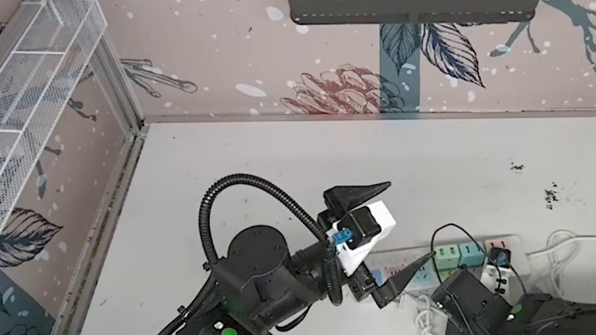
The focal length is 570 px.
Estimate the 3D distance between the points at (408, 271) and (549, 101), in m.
0.765
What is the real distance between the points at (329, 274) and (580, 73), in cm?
82.8
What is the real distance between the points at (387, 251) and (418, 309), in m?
0.114
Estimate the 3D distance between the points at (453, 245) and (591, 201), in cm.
32.3
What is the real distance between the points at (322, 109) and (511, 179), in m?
0.441
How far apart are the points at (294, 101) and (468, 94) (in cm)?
38.2
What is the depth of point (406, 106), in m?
1.263
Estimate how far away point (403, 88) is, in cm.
123.4
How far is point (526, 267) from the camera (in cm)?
97.0
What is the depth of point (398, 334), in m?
0.925
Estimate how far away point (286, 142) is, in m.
1.204
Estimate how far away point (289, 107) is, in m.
1.268
